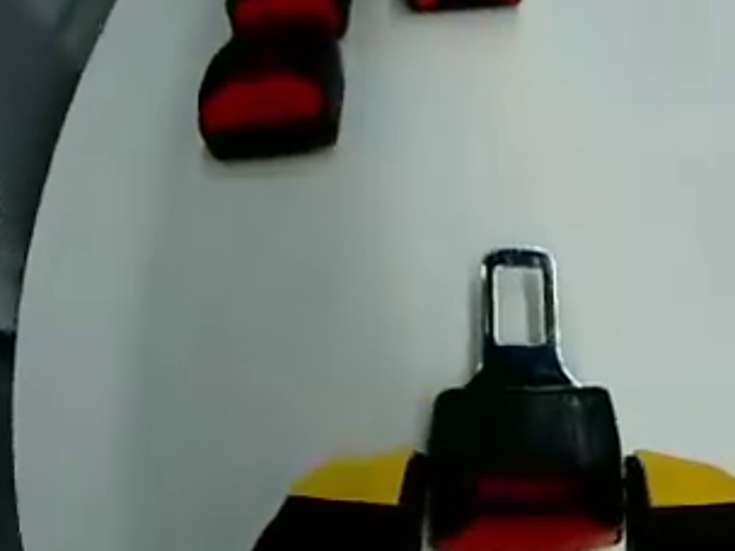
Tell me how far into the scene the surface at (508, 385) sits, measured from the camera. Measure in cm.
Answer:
around 13.8 centimetres
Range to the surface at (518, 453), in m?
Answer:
around 0.108 metres
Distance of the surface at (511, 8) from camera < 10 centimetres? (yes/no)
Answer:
no
